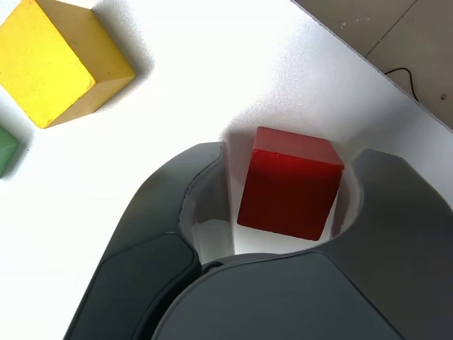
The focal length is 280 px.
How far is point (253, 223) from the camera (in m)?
0.131
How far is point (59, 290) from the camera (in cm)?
23.1
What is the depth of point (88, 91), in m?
0.120
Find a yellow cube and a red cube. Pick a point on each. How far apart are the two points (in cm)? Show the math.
Yellow cube: pixel (60, 61), depth ≈ 11.5 cm
Red cube: pixel (291, 185), depth ≈ 12.1 cm
Offset in the image plane ≈ 11.1 cm
Depth offset = 12.1 − 11.5 = 0.6 cm
Distance = √(offset in the image plane² + depth offset²) = √(11.1² + 0.6²) = 11.1 cm
